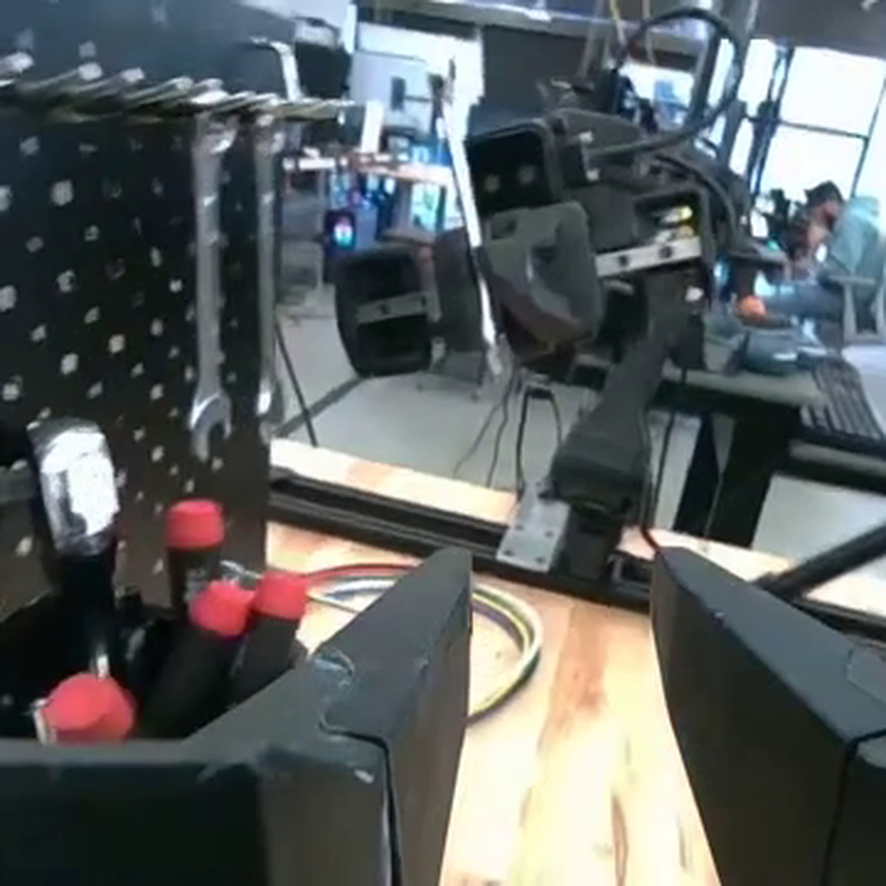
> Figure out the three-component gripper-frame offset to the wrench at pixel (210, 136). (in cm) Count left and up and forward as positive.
[10.9, 6.4, 19.4]
